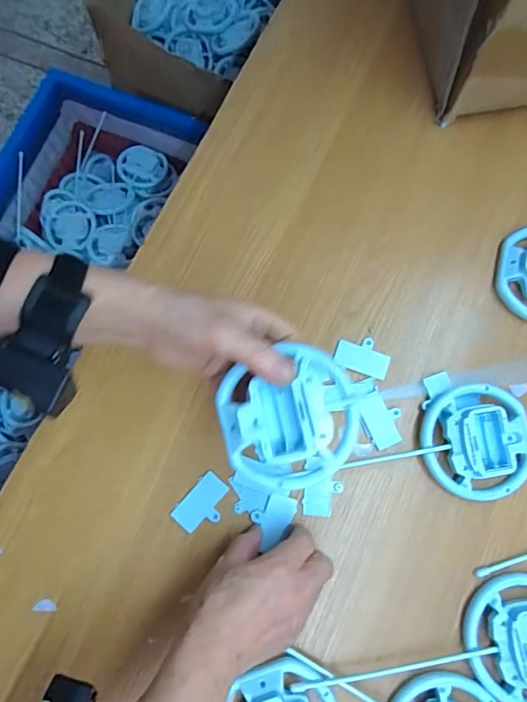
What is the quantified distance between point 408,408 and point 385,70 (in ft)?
1.320

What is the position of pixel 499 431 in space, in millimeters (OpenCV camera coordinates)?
(212, 73, 411)

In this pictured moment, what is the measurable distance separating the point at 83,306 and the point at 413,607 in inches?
14.68

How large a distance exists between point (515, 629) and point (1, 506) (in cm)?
45.3

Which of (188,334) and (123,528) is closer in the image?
(188,334)

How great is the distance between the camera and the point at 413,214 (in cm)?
50.7

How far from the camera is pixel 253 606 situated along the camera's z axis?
0.309 meters

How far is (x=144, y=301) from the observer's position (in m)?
0.312

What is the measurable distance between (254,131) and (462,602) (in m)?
0.516

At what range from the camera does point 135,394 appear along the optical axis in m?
0.437

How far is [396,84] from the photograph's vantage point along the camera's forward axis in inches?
21.73

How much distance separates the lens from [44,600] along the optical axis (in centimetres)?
38.3

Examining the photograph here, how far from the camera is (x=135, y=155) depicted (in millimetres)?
1013

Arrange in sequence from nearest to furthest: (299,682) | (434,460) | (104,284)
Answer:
(104,284)
(299,682)
(434,460)

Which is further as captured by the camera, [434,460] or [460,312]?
[460,312]

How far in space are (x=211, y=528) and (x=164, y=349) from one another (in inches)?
6.78

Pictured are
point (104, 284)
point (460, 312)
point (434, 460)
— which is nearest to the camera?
point (104, 284)

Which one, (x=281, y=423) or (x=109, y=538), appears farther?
(x=109, y=538)

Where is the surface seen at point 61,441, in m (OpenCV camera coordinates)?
(-0.191, 0.086, 0.425)

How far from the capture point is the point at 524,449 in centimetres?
41.5

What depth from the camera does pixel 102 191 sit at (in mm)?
1006

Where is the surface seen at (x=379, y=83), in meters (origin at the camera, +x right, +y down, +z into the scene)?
(0.136, -0.315, 0.554)

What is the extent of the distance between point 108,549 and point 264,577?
0.511ft
